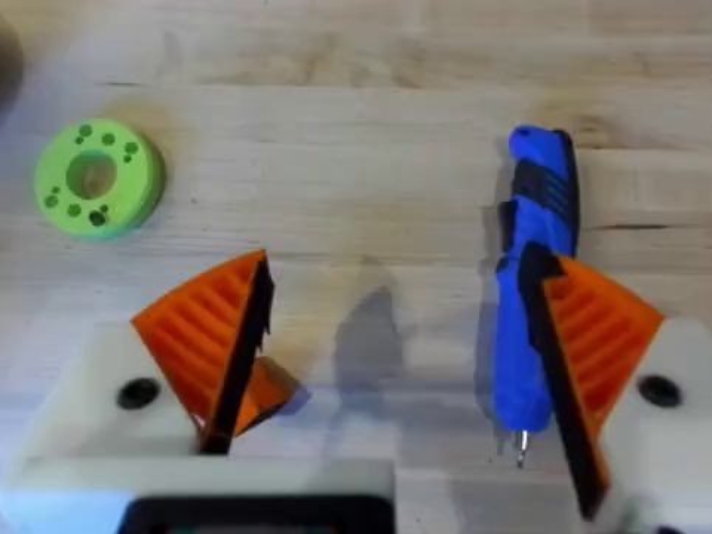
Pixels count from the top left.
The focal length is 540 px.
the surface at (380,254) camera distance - 409 mm
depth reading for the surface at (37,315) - 421 mm
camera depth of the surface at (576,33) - 428 mm
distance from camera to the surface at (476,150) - 417 mm
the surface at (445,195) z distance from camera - 413 mm
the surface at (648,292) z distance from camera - 391 mm
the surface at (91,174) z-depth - 427 mm
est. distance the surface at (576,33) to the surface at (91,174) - 399 mm
